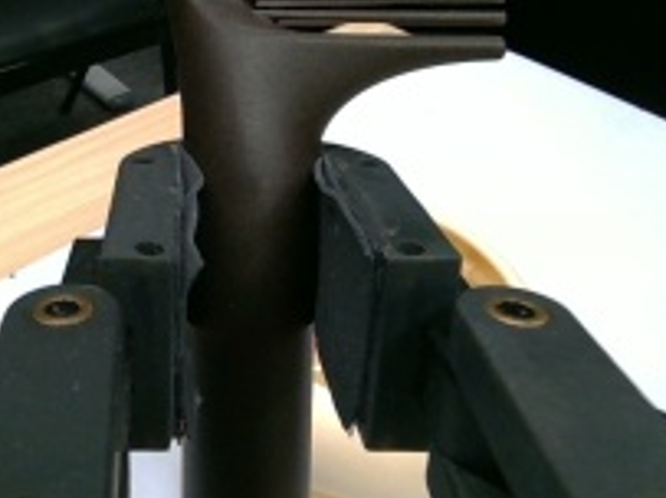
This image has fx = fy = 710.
Q1. the camera and the spot at pixel 333,168 more than 4 centimeters apart?
A. No
B. Yes
A1. B

Q2. The spot at pixel 490,473 or the spot at pixel 293,165: which one is nearer the camera?
A. the spot at pixel 293,165
B. the spot at pixel 490,473
A2. B

Q3. Who is nearer to the camera, the spot at pixel 556,224 or the spot at pixel 523,368?
A. the spot at pixel 523,368
B. the spot at pixel 556,224
A3. A

